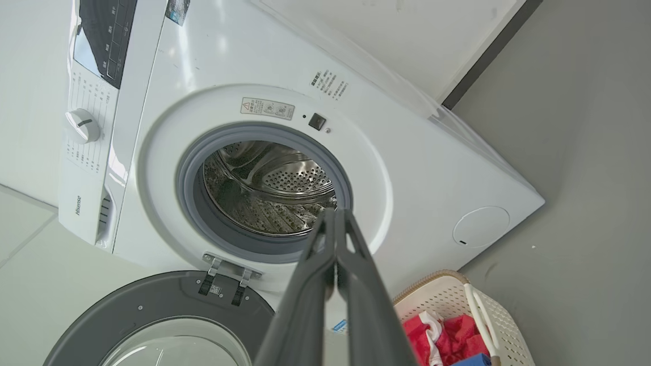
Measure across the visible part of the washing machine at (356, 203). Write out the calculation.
Actual size: about 97.5 cm
Edges: (59, 203), (542, 203)
Apparent size = 542 - 59 = 483 px
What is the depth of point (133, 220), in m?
0.563
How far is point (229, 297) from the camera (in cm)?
62.0
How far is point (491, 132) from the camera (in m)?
0.789
